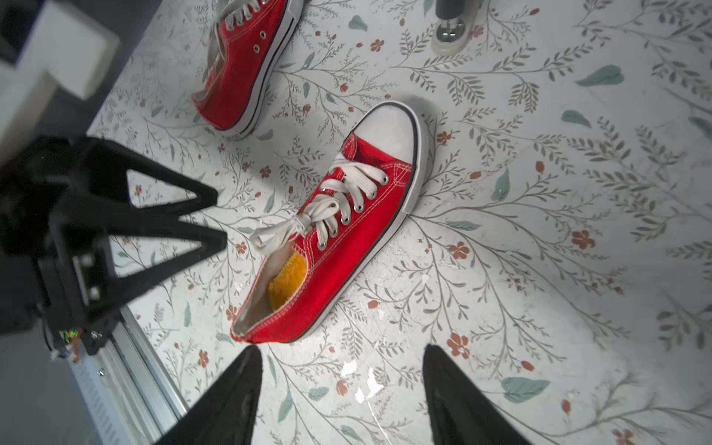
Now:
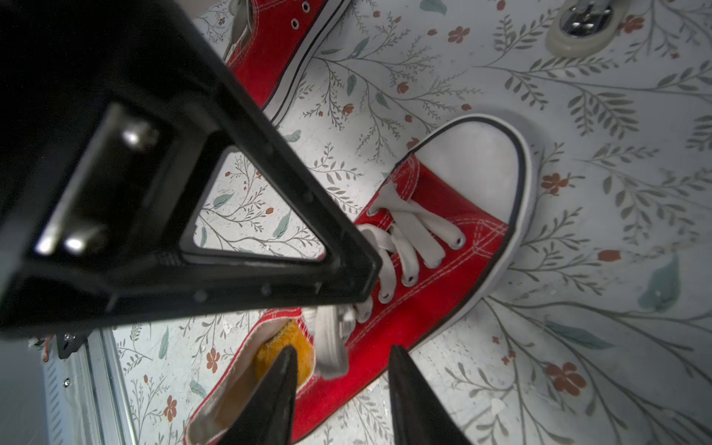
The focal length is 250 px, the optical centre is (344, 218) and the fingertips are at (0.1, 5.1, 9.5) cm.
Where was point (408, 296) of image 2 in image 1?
[360, 219]
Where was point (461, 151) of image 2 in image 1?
[380, 125]
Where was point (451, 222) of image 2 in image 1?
[378, 168]
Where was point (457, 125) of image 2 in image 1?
[376, 110]
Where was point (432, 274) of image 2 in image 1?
[373, 203]
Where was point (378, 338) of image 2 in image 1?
[346, 248]
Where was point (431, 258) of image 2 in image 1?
[369, 192]
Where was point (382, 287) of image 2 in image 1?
[342, 214]
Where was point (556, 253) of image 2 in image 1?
[448, 180]
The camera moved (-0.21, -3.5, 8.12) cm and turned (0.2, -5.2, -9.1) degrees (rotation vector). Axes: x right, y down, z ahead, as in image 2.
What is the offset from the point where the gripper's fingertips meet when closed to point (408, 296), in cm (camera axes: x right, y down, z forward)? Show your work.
In image 1: (360, 219)
Lens distortion: small, but non-square pixels can throw off triangulation
Depth by eye: about 13.7 cm
Right of the camera: about 3.5 cm
Down from the camera: about 4.0 cm
From the fingertips = (right, down, depth) - fingertips = (3.5, 4.0, 13.7) - (0.1, 5.1, 9.5) = (3.4, -1.1, 4.2) cm
Would the fingertips close on that exact spot? no
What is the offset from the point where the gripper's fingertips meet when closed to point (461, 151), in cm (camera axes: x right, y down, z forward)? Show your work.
In image 1: (380, 125)
Lens distortion: small
Without the rotation = (380, 125) rotated by (-0.2, 5.2, 9.1) degrees = (418, 133)
Parallax in x = 418 - 461 = -43 px
Pixels from centre = 418 - 344 = 74 px
Depth = (focal length * move right - pixels from centre * move ahead) / parallax = (250 * (-0.21) - 74 * 8.12) / (-43) = (-52.5 - 600.88) / (-43) = -653.38 / (-43) = 15.2 cm
Right of the camera: about 7.1 cm
Down from the camera: about -3.8 cm
From the fingertips = (right, down, depth) - fingertips = (7.1, -3.8, 15.2) - (0.1, 5.1, 9.5) = (7.0, -8.9, 5.7) cm
Would the fingertips close on that exact spot? no
